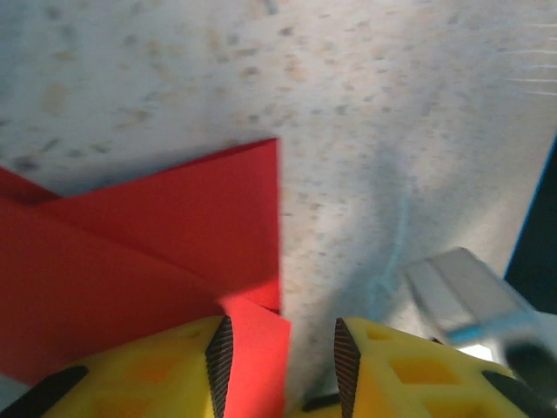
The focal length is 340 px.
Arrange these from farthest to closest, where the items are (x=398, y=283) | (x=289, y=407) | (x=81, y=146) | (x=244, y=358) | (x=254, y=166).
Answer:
1. (x=398, y=283)
2. (x=289, y=407)
3. (x=244, y=358)
4. (x=254, y=166)
5. (x=81, y=146)

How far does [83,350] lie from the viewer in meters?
0.07

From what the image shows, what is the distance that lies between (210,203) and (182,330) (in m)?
0.03

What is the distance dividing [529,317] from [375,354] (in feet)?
0.16

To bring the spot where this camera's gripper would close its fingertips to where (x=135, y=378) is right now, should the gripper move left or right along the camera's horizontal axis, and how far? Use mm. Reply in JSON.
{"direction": "left", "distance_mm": 28}

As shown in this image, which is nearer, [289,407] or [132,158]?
[132,158]

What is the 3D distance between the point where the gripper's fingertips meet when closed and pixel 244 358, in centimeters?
2.4

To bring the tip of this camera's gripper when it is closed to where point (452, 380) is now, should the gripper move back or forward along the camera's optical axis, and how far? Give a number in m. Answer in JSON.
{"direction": "back", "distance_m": 0.034}

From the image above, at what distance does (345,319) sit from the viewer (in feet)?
0.28

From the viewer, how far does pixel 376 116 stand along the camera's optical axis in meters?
0.12

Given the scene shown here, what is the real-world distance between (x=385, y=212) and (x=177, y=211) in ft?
0.34

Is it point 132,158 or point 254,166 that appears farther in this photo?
point 254,166

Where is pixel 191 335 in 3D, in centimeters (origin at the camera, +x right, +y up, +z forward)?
(-2.0, -2.9, 7.6)

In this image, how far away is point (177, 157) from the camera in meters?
0.07

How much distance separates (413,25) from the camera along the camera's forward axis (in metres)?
0.12

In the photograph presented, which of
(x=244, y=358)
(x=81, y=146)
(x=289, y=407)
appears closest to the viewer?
(x=81, y=146)

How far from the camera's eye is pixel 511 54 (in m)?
0.20

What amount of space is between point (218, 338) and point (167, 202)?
0.03 metres

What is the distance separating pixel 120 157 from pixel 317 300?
94mm

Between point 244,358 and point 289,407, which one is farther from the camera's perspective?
point 289,407

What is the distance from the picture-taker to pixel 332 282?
5.39 inches

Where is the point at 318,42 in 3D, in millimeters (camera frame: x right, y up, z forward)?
(11, 44, 90)

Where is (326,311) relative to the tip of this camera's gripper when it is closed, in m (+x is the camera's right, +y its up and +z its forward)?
(0.019, -0.009, 0.049)

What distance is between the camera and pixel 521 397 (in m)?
0.05

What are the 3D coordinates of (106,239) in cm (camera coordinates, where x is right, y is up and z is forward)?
(-3.3, -0.6, 6.5)

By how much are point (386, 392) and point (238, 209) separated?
52 mm

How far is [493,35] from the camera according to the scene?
174 mm
